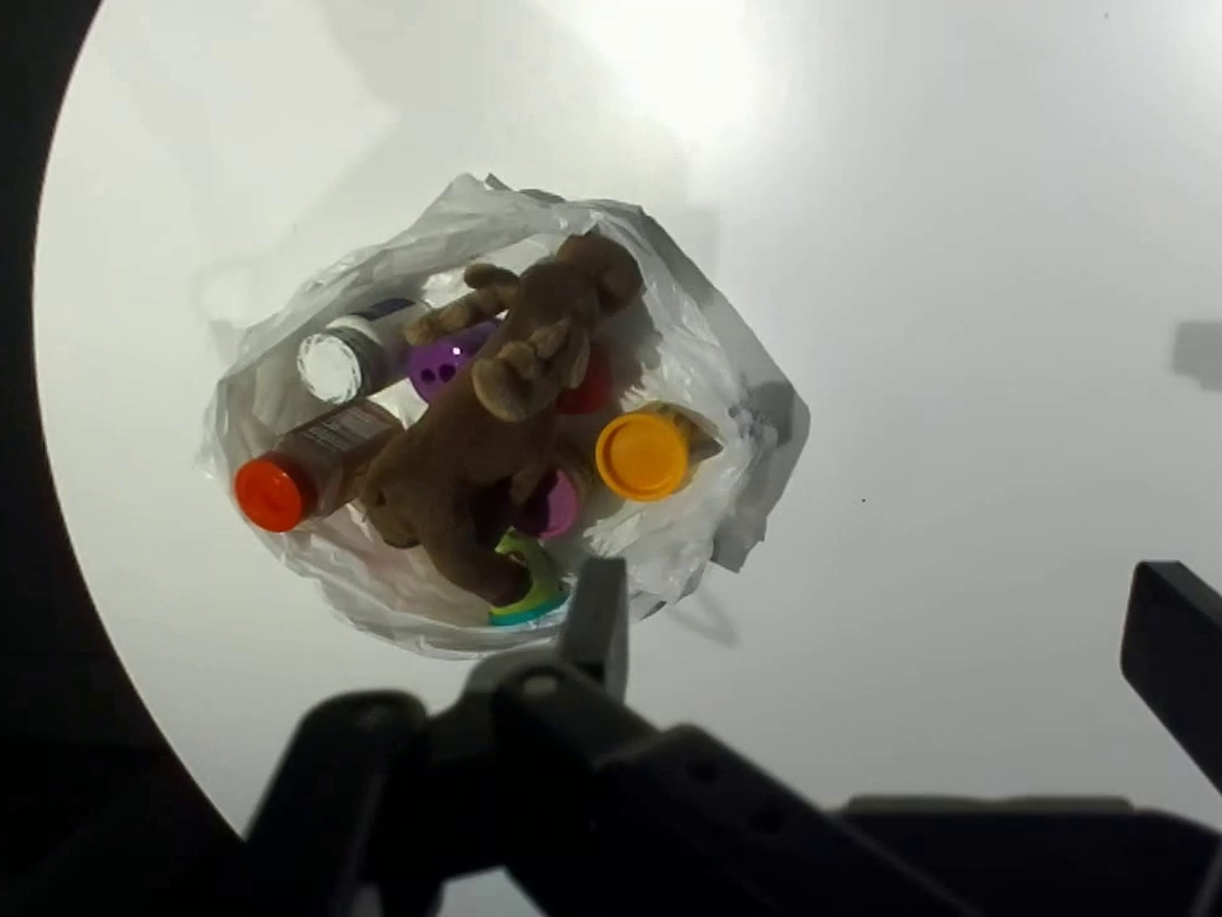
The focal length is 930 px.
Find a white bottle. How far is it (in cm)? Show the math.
Position in the image: (351, 354)
Edges: (301, 376), (404, 336)
Size in the image = √((404 − 301)² + (376 − 336)²) = 110 px
Real size ≈ 6.2 cm
Depth = focal length × real size ÷ size in the image = 930 × 6.2 ÷ 110 = 52.4 cm
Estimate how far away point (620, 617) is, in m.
0.139
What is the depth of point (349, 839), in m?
0.088
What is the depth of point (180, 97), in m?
0.573
